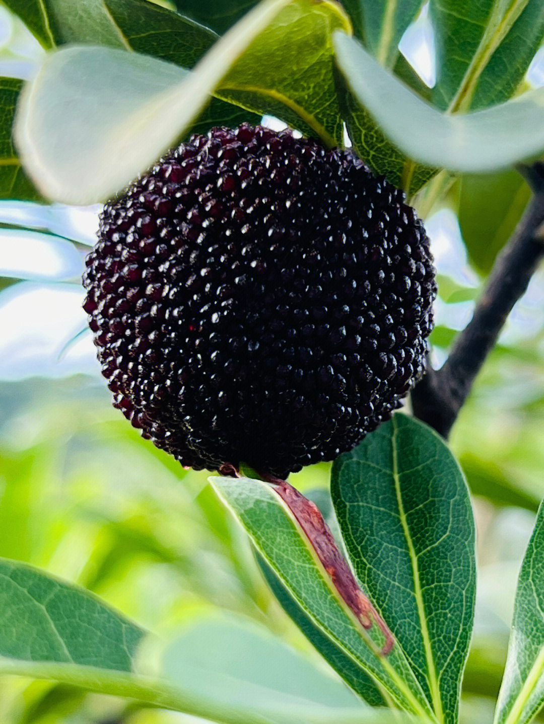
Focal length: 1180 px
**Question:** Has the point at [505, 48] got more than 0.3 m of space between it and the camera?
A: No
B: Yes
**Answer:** A

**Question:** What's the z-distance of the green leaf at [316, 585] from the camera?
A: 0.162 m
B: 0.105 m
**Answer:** B

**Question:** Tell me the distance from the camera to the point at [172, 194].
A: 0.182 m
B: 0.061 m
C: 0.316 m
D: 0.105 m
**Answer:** D

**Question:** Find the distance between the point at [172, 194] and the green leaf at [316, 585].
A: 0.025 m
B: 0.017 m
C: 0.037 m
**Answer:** C

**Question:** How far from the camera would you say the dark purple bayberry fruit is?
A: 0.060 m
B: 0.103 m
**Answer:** B

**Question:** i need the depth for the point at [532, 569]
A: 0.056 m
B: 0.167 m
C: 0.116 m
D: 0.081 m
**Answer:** C

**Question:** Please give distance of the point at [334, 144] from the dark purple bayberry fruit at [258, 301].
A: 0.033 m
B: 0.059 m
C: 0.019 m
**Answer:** C

